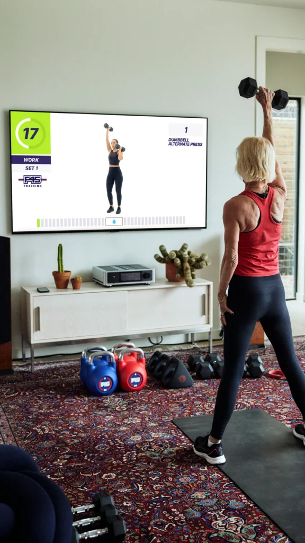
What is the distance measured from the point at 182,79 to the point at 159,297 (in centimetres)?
183

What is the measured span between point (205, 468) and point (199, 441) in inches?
6.1

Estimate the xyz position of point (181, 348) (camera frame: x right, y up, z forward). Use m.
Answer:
(0.24, -0.65, 4.68)

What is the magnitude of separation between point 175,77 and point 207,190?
0.97 meters

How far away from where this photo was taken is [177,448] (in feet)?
8.99

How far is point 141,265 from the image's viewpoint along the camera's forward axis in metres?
4.50

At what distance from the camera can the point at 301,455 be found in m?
2.62

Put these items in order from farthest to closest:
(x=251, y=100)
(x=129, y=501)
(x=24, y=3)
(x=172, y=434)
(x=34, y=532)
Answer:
1. (x=251, y=100)
2. (x=24, y=3)
3. (x=172, y=434)
4. (x=129, y=501)
5. (x=34, y=532)

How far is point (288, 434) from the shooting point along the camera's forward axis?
2.88 meters

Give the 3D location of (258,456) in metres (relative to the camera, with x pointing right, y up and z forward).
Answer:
(0.50, -0.88, 2.63)

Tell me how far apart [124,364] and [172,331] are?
804 mm

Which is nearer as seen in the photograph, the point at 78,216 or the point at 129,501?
the point at 129,501

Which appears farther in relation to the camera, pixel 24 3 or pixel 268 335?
pixel 24 3

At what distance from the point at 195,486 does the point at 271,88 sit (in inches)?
190

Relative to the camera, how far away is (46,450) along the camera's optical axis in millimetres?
2721

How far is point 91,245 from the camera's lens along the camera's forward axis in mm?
4453

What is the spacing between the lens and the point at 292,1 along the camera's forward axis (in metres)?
4.75

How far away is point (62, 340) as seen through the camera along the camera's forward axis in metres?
3.99

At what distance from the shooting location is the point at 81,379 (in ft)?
12.0

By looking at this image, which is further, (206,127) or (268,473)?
(206,127)

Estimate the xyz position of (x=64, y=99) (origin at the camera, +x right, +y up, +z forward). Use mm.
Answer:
(-673, 1315, 4246)

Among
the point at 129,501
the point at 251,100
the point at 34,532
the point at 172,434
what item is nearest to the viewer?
the point at 34,532

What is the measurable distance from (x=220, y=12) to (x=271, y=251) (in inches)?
118
